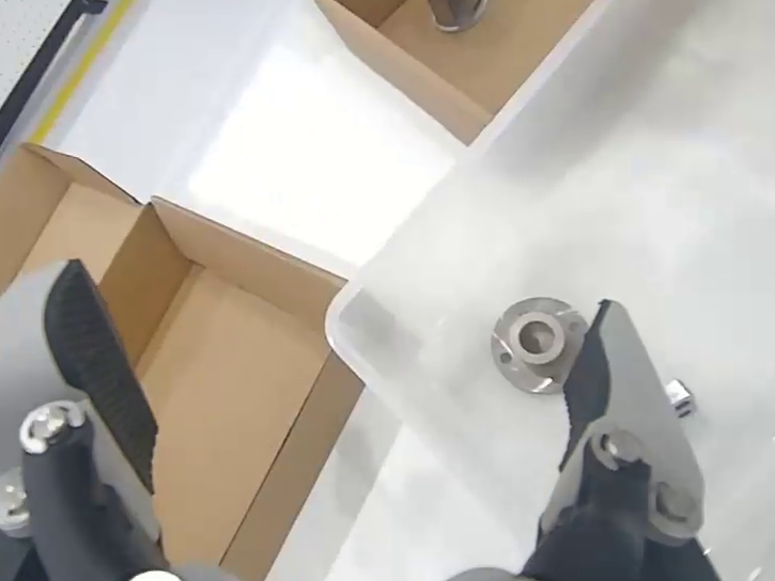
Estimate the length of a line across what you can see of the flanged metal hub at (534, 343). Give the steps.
True span ≈ 5.4 cm
Edges: (514, 386), (555, 299)
Span in pixels = sqrt((555 - 514)^2 + (386 - 299)^2) = 96 px
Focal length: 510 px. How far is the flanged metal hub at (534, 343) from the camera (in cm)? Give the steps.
Distance from the camera = focal length * true span / span in pixels = 510 * 5.4 / 96 = 28.7 cm
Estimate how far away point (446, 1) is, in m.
0.370
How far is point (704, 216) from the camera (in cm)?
27.6
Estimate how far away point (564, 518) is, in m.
0.076
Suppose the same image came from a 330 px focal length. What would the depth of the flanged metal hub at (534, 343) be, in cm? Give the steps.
Distance from the camera = focal length * true span / span in pixels = 330 * 5.4 / 96 = 18.6 cm
